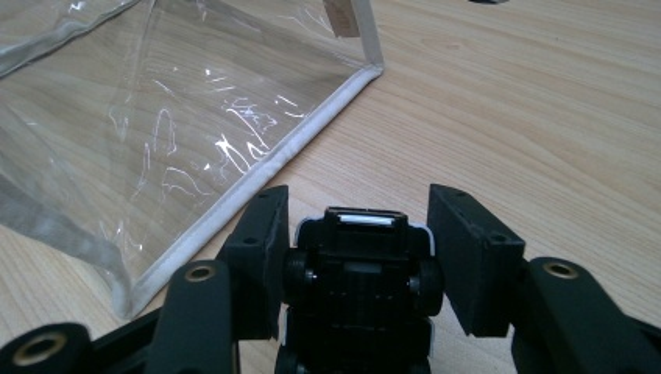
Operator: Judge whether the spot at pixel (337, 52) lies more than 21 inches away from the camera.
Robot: no
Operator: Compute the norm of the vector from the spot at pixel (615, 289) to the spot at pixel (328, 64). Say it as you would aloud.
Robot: eight inches
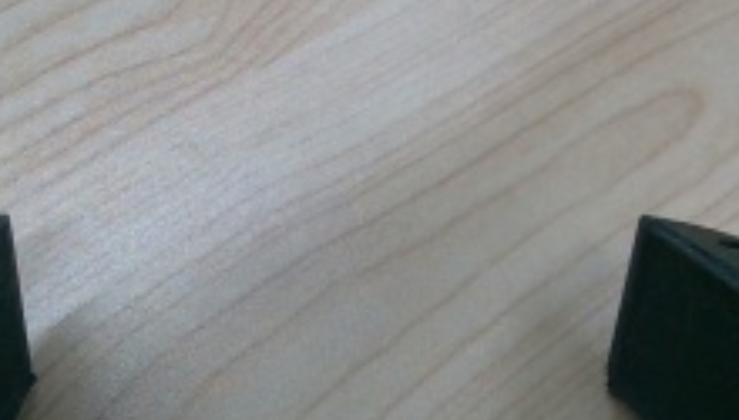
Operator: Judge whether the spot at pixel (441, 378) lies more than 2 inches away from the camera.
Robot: yes
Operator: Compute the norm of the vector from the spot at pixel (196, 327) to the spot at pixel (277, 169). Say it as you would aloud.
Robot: one inch
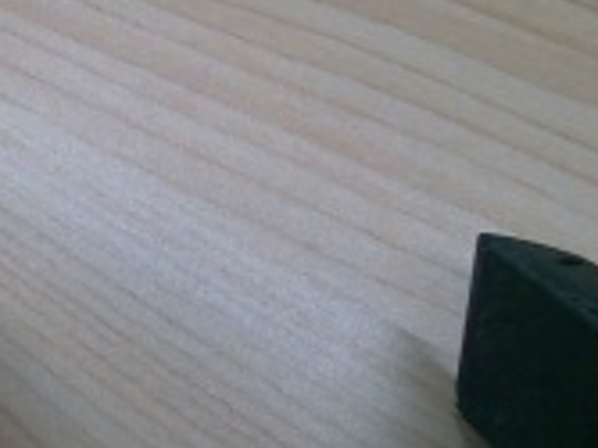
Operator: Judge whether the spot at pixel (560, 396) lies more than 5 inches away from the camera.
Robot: no
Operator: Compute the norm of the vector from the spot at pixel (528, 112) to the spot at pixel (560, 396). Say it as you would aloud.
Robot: three inches
